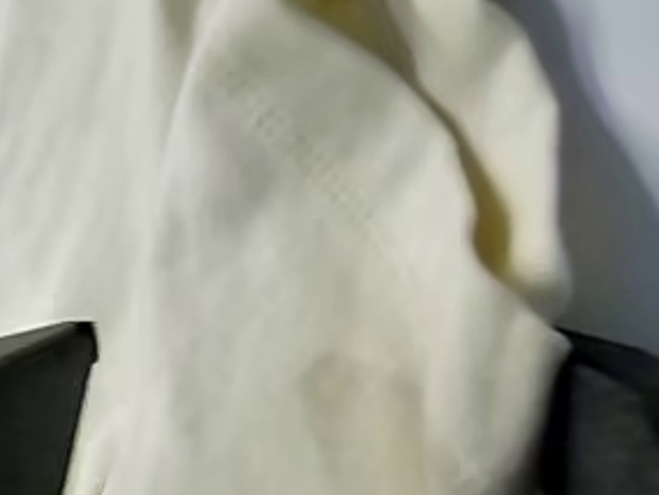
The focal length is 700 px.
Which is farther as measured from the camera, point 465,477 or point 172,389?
point 172,389

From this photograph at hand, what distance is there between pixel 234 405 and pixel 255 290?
1.9 cm

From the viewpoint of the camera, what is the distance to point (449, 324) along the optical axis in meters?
0.085

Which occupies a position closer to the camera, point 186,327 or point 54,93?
point 186,327

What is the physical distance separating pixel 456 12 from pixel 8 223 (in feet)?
0.416

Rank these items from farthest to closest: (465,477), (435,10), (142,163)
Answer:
(142,163), (435,10), (465,477)

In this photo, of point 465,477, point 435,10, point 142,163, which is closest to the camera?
point 465,477

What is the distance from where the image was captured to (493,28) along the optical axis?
0.101 meters

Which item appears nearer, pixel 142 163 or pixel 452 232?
pixel 452 232

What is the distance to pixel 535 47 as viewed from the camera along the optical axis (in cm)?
10.3

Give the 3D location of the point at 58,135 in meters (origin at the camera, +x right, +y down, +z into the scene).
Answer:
(-0.066, -0.027, 0.171)

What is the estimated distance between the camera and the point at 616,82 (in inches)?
3.82

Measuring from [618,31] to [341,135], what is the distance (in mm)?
40

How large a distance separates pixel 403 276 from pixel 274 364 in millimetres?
26

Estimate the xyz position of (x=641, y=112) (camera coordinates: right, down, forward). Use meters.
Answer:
(0.041, -0.017, 0.094)

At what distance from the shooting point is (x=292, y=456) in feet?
0.343

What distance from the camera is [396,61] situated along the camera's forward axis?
0.353 feet

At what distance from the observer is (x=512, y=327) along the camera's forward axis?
8.0 centimetres

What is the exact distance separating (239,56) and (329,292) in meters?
0.039

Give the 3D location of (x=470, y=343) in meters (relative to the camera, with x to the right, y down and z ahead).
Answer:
(0.016, 0.011, 0.082)

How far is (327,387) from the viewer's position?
10.2cm

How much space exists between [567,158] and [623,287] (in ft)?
0.063

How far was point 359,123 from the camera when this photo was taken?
10.3 cm
